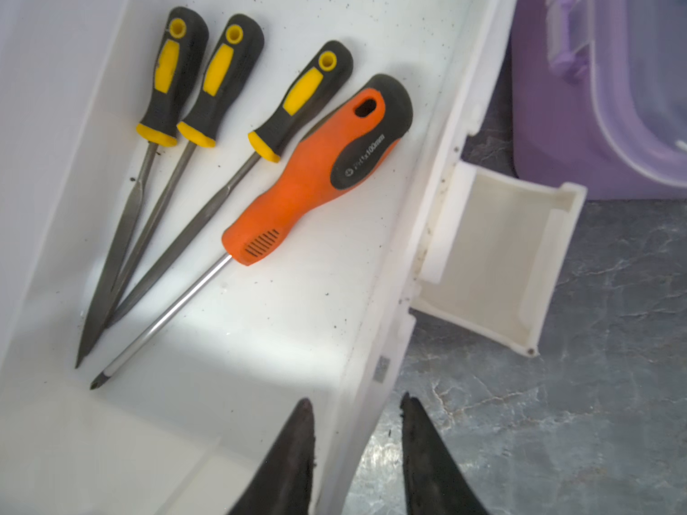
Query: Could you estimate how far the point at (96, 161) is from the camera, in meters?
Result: Looking through the camera, the point at (96, 161) is about 0.16m away.
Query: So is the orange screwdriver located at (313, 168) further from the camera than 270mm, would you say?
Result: no
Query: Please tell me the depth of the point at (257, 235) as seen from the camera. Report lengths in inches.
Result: The z-distance from the camera to the point at (257, 235) is 6in.
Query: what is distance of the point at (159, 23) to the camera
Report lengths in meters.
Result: The distance between the lens and the point at (159, 23) is 0.16m.
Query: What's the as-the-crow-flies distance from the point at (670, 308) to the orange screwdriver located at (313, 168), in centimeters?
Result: Between the point at (670, 308) and the orange screwdriver located at (313, 168), the distance is 18cm.
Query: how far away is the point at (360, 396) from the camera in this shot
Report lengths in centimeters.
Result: From the viewpoint of this photo, the point at (360, 396) is 8cm away.
